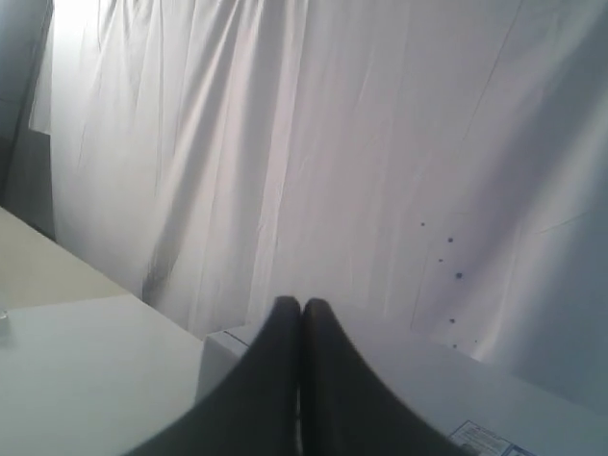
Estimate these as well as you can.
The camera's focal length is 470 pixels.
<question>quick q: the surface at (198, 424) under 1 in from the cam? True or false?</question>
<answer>False.</answer>
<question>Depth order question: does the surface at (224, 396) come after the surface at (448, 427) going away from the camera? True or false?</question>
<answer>False.</answer>
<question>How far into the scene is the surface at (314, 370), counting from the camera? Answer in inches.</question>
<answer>Approximately 3.4 in.</answer>
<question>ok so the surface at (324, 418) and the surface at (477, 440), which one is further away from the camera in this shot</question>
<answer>The surface at (477, 440).</answer>
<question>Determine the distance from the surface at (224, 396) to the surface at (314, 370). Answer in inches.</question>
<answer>Approximately 0.7 in.</answer>
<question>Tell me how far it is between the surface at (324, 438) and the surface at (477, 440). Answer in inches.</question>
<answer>Approximately 16.8 in.</answer>
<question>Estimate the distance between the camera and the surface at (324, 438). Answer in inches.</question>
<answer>Approximately 2.6 in.</answer>
